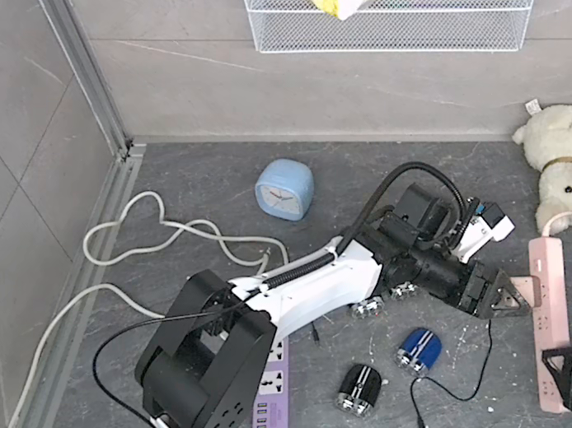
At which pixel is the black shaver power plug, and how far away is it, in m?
(359, 388), 0.873 m
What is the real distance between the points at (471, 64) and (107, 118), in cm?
73.1
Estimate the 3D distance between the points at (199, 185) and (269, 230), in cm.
18.3
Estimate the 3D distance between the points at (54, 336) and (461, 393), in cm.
68.0
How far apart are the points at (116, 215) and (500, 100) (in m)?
0.775
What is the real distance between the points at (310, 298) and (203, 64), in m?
0.707
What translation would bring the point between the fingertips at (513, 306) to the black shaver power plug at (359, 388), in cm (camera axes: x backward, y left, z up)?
-5.4, 21.1, -13.0
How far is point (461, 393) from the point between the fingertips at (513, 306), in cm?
17.7
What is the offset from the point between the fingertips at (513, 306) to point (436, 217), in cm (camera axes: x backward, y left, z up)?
7.8, 11.2, 12.5
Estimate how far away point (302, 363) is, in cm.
92.9
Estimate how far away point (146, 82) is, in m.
1.164
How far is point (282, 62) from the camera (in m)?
1.124
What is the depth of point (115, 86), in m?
1.174
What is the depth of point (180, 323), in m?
0.523
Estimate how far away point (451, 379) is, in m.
0.911
